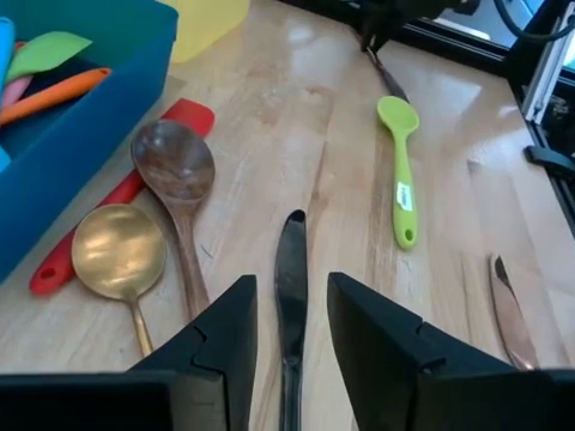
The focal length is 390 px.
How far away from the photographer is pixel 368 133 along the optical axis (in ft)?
1.250

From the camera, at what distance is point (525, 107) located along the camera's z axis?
51.4 cm

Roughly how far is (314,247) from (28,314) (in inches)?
6.76

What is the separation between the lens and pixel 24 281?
19.1 cm

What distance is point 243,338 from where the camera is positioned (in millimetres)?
73

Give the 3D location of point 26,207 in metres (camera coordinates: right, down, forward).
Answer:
(-0.133, -0.004, 0.185)

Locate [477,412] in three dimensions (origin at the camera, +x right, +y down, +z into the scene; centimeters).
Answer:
(2.2, 2.3, 4.7)

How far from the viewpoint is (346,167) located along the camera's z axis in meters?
0.336

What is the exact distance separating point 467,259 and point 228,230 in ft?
0.593

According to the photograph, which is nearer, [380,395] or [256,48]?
[380,395]

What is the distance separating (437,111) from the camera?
0.452m

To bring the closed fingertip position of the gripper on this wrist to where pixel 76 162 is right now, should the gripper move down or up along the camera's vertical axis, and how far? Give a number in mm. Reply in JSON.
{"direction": "up", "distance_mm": 52}

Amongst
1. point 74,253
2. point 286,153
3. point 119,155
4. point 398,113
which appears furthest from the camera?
point 398,113

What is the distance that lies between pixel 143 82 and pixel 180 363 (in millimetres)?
260

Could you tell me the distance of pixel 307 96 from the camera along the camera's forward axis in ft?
1.308

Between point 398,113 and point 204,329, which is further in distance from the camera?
point 398,113

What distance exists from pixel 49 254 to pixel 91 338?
53 millimetres

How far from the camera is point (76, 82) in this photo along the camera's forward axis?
0.292m

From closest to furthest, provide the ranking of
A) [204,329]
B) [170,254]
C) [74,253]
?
[204,329] < [74,253] < [170,254]

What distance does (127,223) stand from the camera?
21.1 centimetres

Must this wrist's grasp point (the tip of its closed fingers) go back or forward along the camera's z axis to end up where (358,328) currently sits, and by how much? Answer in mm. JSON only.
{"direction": "back", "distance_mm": 27}

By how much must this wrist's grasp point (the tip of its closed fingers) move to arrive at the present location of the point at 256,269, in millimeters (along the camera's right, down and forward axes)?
(-20, 14, 130)

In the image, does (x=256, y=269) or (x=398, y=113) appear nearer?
(x=256, y=269)

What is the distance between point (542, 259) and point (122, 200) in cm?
32.1

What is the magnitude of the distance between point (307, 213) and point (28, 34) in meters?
0.292

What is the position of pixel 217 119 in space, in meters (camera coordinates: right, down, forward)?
(-0.061, -0.084, 0.333)

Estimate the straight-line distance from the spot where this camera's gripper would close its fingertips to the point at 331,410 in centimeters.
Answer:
11.8
